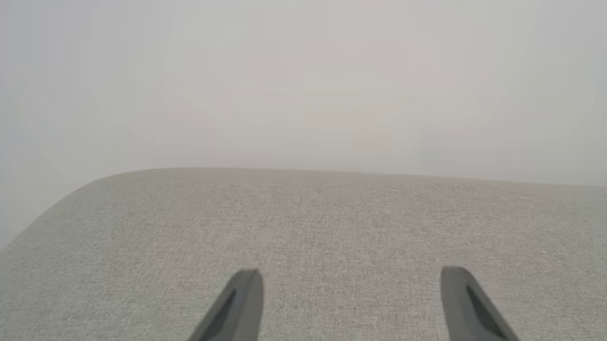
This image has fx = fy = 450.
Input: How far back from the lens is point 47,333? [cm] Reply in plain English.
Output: Measured from the camera, point 47,333 is 29 cm away.
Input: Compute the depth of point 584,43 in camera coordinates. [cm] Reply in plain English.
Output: Point 584,43 lies at roughly 56 cm from the camera.
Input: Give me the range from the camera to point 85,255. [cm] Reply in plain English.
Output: From the viewpoint of this photo, point 85,255 is 37 cm away.
